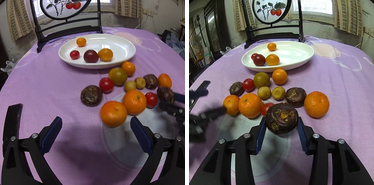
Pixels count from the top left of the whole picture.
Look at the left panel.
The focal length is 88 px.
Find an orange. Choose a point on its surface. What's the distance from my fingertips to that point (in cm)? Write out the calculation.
Where the fingertips would meet: pixel (95, 116), depth ≈ 13.1 cm
Orange: pixel (113, 114), depth ≈ 12.3 cm
Forward = object depth - fingertip depth = 12.3 - 13.1 = -0.8 cm
Right of the fingertips ≈ 2.6 cm
Down from the fingertips ≈ -0.5 cm
Distance = √(forward² + right² + down²) = √((-0.8)² + 2.6² + (-0.5)²) = 2.8 cm
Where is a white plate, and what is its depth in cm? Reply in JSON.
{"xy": [123, 47], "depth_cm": 28.3}
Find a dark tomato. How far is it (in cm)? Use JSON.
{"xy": [90, 56], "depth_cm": 20.2}
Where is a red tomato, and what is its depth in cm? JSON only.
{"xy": [74, 54], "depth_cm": 23.5}
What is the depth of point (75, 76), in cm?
21.4
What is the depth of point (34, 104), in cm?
17.0
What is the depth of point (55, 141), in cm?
12.6
